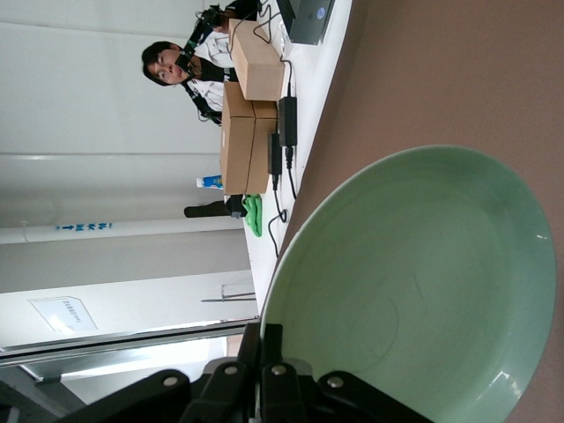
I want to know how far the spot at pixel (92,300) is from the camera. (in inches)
Depth: 100.4 in.
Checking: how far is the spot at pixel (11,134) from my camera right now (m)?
The camera is 2.251 m from the spot at pixel (11,134).
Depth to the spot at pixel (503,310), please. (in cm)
Estimated at 19.3 cm.
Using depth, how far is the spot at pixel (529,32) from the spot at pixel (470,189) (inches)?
Close to 6.0 in.
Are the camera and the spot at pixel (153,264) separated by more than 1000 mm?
Yes
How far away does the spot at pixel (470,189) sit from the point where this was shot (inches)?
The camera is 6.8 in from the spot at pixel (470,189).
